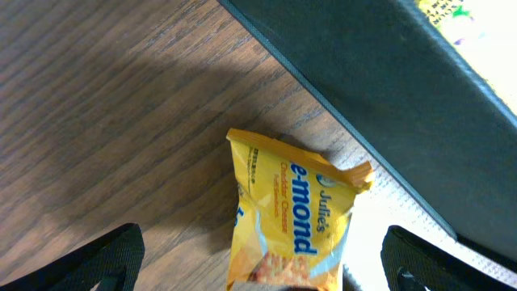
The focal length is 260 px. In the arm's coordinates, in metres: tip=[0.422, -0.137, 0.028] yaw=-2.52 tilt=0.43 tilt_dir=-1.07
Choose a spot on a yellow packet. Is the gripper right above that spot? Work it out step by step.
Yellow packet: pixel (296, 193)
Spot straight below the gripper: (257, 235)
Gap right in the picture ~ 0.014 m
Gap up in the picture ~ 0.016 m
Picture right, in the arm's axes = (cos(yaw), sin(yaw)) = (cos(-2.52), sin(-2.52)) = (-0.813, -0.582)
Picture up, in the arm's axes = (-sin(yaw), cos(yaw)) = (0.582, -0.813)
Move = gap right * picture right + gap up * picture up = 0.014 * (-0.813, -0.582) + 0.016 * (0.582, -0.813) = (-0.002, -0.021) m
New position = tip + move = (0.422, -0.137) + (-0.002, -0.021) = (0.420, -0.158) m
Length of the move = sqrt((-0.002)**2 + (-0.021)**2) = 0.021 m
Lined up (within 0.02 m)? 0.021 >= 0.02, so no
